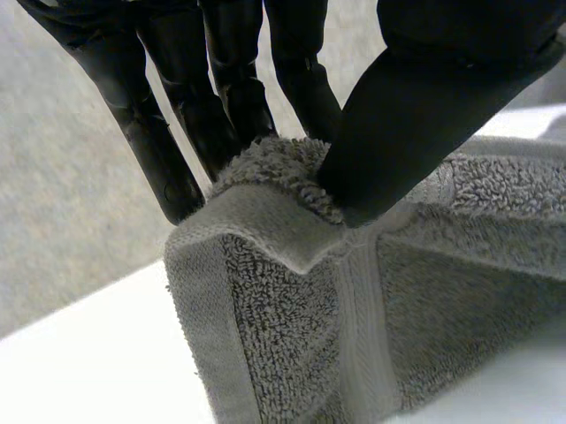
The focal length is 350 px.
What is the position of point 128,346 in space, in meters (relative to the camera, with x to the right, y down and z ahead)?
(-0.184, 0.157, 0.409)

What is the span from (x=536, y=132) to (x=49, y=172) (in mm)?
833

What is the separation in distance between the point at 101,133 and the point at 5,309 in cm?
35.0

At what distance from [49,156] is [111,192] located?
0.113m

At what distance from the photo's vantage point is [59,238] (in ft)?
2.021

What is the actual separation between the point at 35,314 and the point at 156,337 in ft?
1.213

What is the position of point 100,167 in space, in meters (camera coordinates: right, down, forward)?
(-0.331, -0.086, 0.623)

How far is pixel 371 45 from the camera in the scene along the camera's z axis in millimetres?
798

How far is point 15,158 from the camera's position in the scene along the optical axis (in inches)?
22.52

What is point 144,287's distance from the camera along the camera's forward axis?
1.895 feet

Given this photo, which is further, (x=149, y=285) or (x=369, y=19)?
(x=369, y=19)

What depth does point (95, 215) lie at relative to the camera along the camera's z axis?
63.3cm

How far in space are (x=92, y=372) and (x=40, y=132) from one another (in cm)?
41.7

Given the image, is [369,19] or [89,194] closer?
[89,194]

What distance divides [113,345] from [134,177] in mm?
328

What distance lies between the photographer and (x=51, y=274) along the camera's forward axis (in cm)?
62.0

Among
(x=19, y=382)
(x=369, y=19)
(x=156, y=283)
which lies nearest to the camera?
(x=19, y=382)

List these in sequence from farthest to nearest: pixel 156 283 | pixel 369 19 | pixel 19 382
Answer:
pixel 369 19 > pixel 156 283 > pixel 19 382

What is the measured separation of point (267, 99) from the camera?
0.723 meters

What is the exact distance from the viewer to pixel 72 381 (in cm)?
39.2

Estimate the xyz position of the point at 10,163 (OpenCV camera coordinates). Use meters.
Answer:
(-0.454, -0.085, 0.571)

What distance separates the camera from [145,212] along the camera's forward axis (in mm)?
666

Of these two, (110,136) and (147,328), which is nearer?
(147,328)
